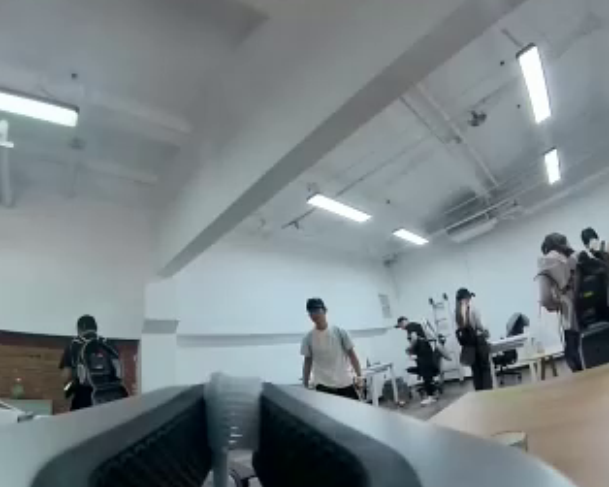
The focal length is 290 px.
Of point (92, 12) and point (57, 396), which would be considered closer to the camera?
point (92, 12)

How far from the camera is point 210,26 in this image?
66.10 inches

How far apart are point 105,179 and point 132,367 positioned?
6.313 ft

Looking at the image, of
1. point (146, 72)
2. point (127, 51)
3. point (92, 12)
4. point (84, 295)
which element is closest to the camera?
point (92, 12)

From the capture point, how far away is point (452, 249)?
16.667ft

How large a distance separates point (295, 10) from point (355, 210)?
7.537ft

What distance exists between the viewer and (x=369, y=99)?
1212 millimetres

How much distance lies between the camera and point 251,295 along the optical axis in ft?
11.36

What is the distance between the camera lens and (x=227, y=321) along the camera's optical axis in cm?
313.4

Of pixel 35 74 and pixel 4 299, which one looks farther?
pixel 4 299

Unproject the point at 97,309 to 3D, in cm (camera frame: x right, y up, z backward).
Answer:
(-191.3, -63.3, -227.0)

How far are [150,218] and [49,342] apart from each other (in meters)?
1.65

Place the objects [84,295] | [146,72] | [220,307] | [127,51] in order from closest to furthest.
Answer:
1. [127,51]
2. [146,72]
3. [84,295]
4. [220,307]

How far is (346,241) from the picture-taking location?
493.3cm

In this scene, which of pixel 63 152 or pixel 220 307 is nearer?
pixel 63 152

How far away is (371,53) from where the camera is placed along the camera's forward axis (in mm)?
1122

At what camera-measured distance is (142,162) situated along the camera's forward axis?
2.51m

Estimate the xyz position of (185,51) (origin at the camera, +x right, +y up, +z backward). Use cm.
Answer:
(-81.1, 141.9, -178.9)

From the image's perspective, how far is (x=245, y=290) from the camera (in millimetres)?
3435

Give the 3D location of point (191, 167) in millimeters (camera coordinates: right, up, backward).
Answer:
(-921, 637, -2250)

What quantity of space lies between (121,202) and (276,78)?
7.394ft

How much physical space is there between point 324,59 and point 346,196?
2911mm

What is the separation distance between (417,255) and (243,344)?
3728 millimetres
